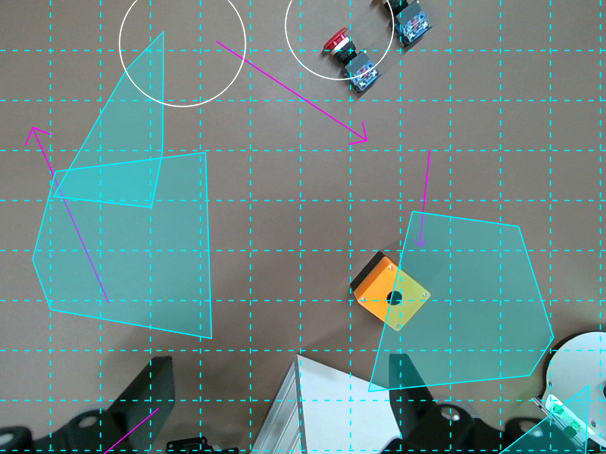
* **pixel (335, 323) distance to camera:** 574 millimetres
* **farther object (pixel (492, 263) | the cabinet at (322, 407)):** pixel (492, 263)
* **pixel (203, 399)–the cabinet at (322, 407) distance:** 233 millimetres
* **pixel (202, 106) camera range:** 495 millimetres
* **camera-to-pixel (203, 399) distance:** 591 millimetres
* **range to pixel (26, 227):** 520 millimetres
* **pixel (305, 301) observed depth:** 564 millimetres
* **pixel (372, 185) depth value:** 530 millimetres
